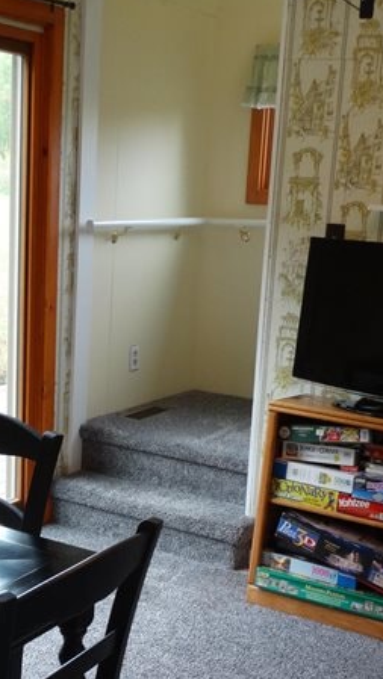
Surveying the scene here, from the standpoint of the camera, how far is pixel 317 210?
4.06m

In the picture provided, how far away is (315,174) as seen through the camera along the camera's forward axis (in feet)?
13.3

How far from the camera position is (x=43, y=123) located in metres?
4.35

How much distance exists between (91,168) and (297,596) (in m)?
2.09

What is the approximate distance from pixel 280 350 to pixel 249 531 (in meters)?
0.75

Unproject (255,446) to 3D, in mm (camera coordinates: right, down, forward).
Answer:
(263, 447, 4235)

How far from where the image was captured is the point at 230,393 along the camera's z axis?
226 inches

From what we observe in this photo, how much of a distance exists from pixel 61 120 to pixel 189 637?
2230 millimetres

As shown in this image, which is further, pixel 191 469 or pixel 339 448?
pixel 191 469

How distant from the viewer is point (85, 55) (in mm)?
4507

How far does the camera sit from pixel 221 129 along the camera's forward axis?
5660mm

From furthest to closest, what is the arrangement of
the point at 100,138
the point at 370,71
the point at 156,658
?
the point at 100,138
the point at 370,71
the point at 156,658

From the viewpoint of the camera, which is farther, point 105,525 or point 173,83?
point 173,83

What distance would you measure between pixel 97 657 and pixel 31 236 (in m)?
2.90

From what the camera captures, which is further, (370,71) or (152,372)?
(152,372)

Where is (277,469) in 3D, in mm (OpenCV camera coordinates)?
(323, 488, 3819)

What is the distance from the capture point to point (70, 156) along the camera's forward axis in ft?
14.8

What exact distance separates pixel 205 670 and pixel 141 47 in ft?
10.1

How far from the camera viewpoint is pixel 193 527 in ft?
13.8

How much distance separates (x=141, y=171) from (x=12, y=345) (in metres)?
1.21

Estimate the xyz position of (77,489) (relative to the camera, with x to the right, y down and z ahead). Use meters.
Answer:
(-0.50, 0.66, 4.49)

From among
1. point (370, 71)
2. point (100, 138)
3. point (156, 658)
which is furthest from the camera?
point (100, 138)

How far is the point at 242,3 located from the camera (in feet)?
18.2
